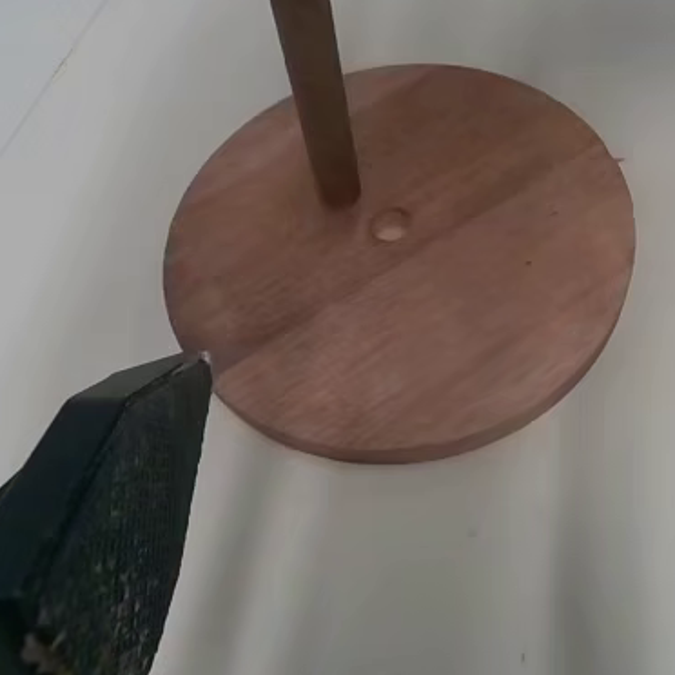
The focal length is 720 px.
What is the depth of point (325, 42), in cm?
17.3
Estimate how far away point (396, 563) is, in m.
0.17
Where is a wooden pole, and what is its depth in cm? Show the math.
Pixel: (305, 33)
Edges: (279, 41), (332, 28)
Size in pixels = sqrt((332 - 279)^2 + (41 - 28)^2) = 55 px
Actual size ≈ 1.3 cm
Depth = focal length * actual size / size in pixels = 720 * 1.3 / 55 = 17.0 cm
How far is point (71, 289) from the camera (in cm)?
23.6
